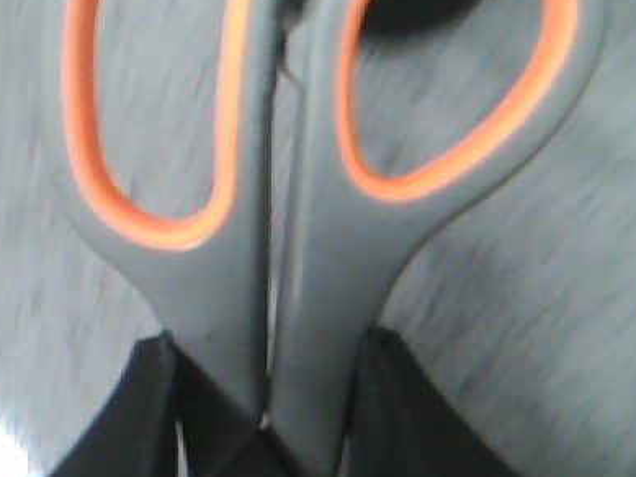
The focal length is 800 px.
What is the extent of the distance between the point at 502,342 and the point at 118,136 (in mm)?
109

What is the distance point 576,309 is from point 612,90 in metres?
0.061

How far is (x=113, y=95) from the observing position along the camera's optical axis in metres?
0.201

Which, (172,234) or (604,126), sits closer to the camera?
(172,234)

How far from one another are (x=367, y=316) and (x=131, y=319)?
9.8cm

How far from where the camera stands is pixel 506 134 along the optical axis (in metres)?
0.107

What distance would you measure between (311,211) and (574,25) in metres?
0.042

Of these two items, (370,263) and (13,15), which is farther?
(13,15)

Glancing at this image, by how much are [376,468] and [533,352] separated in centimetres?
12.0

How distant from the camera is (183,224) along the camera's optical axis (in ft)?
0.354

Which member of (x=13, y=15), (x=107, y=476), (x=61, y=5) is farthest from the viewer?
(x=13, y=15)

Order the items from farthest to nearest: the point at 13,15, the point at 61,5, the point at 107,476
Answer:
the point at 13,15 > the point at 61,5 > the point at 107,476

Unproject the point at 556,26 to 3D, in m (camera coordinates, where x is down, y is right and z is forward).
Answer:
(-0.028, 0.031, 0.106)

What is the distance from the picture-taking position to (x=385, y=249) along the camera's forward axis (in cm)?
10.7

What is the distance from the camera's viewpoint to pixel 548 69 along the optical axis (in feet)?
0.349

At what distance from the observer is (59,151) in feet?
0.348

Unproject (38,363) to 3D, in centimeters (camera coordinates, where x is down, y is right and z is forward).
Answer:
(3.0, -6.6, 18.9)

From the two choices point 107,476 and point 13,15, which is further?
point 13,15

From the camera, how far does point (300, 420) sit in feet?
0.371

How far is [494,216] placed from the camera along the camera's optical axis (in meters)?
0.209

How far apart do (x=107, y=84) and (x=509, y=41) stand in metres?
0.109

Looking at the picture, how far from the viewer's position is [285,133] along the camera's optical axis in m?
0.200

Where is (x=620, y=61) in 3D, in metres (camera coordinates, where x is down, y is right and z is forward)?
(-0.049, 0.082, 0.222)
